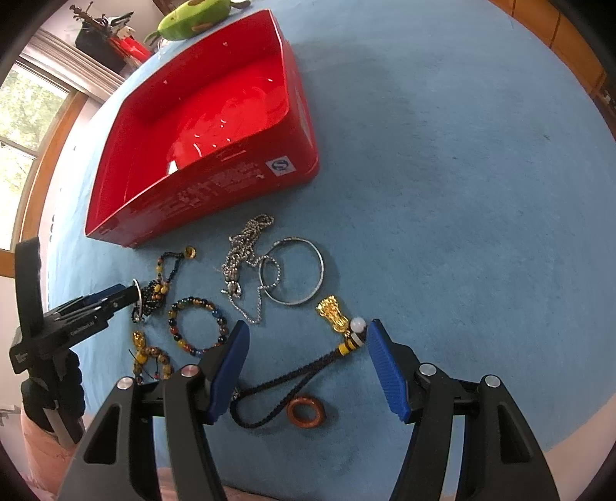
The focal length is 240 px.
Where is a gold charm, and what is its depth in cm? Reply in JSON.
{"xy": [328, 308], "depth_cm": 15.6}
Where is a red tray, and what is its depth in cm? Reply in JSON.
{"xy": [216, 131], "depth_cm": 21.1}
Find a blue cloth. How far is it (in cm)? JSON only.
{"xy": [458, 207], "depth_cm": 14.1}
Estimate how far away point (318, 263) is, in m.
0.165
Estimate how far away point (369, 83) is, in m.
0.171
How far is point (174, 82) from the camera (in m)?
0.216
